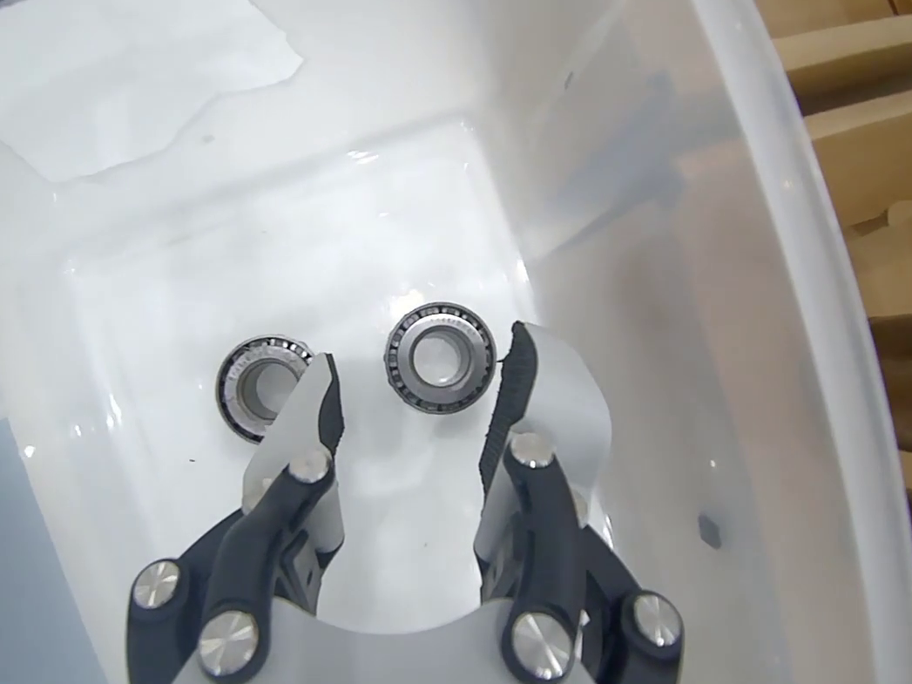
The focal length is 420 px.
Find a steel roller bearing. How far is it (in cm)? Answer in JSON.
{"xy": [439, 356], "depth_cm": 14.9}
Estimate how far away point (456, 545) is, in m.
0.16
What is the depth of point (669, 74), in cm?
7.4
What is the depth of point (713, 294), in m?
0.08
